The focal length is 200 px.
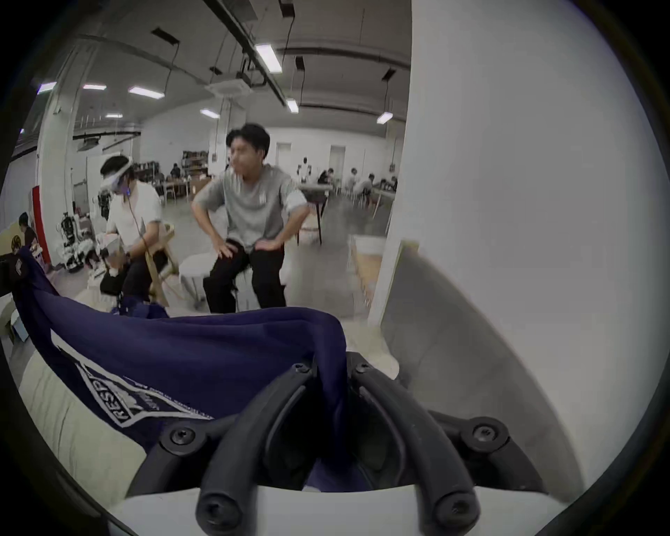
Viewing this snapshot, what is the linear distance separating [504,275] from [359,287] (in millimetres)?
1697

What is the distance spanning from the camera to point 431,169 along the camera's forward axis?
638 millimetres

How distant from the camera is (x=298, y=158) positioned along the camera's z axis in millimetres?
6277

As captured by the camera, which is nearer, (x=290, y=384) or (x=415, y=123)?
(x=290, y=384)

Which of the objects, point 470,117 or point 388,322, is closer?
point 470,117

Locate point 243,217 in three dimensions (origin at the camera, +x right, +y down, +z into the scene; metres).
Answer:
(-0.517, -0.291, 1.025)

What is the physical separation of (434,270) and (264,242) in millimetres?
906

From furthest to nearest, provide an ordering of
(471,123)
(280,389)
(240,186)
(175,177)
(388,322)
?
(175,177) > (240,186) > (388,322) > (471,123) > (280,389)

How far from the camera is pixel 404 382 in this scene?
1.784 ft

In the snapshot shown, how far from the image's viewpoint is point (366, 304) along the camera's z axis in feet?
5.746

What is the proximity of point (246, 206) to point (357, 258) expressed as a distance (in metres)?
1.732

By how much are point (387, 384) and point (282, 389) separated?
4.3 centimetres

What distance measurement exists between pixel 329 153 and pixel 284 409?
292.48 inches

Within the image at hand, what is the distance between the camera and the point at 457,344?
1.149ft

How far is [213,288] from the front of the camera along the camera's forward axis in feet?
3.014

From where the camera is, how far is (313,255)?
8.595ft

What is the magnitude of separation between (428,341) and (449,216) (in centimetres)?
38.1

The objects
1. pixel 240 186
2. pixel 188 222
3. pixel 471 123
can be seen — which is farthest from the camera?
pixel 188 222

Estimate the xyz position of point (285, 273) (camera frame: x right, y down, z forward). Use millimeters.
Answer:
(-547, 57, 2165)

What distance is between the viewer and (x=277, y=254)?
1093mm

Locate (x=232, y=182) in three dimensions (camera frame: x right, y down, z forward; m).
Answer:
(-0.562, -0.473, 0.931)

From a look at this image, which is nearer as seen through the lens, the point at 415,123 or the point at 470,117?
the point at 470,117

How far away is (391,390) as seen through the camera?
2.61 inches
